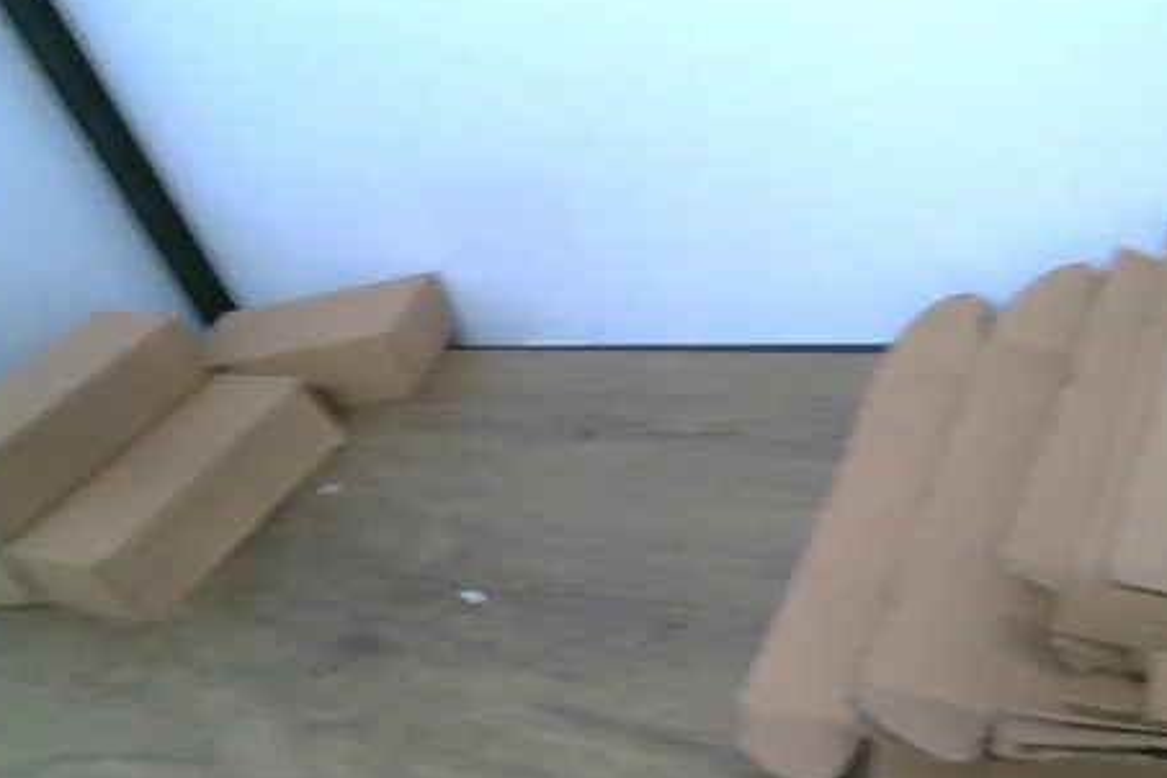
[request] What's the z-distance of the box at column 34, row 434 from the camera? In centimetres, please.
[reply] 61.4 cm.
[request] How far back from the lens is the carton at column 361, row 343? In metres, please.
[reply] 0.706 m.
